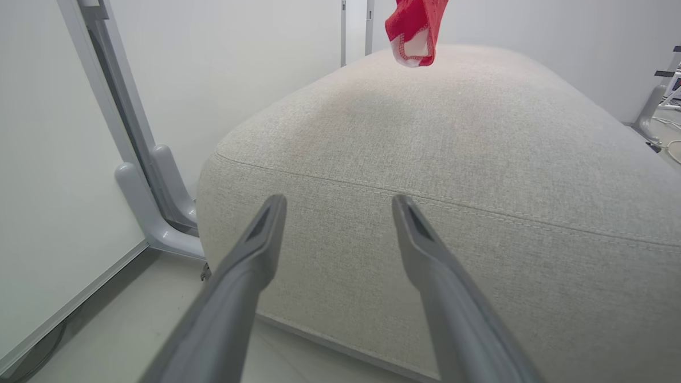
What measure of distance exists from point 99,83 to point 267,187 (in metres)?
0.38

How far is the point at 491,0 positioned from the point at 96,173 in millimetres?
1375

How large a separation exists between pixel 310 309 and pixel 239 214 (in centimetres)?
13.8

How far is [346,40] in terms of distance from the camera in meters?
1.34

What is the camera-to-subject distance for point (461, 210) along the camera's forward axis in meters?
0.23

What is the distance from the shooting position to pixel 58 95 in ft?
1.26

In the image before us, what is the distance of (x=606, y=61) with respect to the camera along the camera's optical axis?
1013mm

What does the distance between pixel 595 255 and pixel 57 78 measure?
65.1 cm

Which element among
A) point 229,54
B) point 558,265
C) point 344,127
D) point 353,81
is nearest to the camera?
point 558,265

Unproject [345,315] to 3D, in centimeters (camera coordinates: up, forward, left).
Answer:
(-13.7, 31.1, -0.6)

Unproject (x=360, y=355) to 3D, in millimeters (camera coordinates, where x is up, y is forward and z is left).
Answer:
(-220, 377, -27)

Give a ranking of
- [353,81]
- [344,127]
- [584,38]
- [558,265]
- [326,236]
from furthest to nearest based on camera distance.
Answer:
[584,38], [353,81], [344,127], [326,236], [558,265]

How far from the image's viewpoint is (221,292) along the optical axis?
6.8 cm

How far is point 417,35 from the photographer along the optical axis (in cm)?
27.0

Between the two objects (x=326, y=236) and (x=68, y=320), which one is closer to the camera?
(x=326, y=236)

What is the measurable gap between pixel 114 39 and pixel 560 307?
0.67 meters

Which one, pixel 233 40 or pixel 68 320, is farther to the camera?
pixel 233 40

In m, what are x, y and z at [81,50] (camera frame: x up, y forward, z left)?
(0.210, 0.397, 0.385)

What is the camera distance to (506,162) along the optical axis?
0.25m

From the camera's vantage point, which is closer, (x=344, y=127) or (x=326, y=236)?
(x=326, y=236)

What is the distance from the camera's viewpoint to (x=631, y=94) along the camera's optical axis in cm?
103.9

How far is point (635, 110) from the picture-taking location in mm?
1065

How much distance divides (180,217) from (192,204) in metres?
0.04
